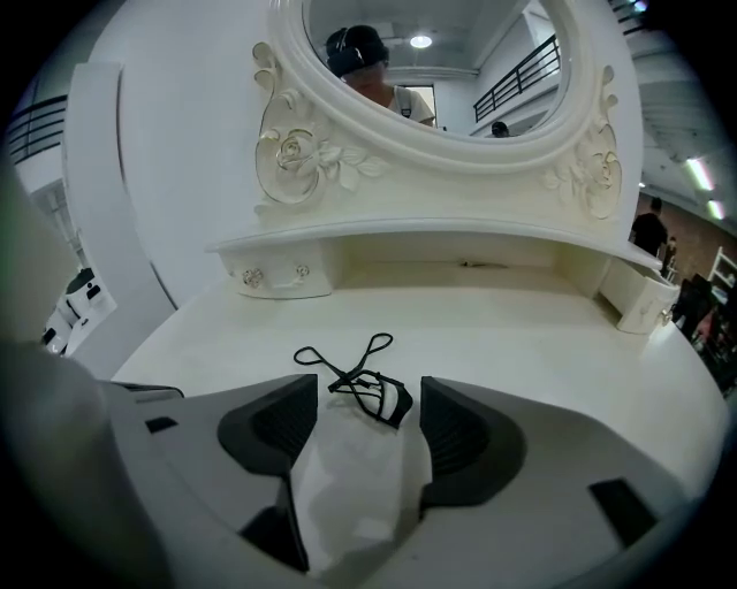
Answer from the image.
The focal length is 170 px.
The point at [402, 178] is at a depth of 21.6 centimetres.
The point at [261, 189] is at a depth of 24.5 centimetres.
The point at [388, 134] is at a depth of 17.5 centimetres.
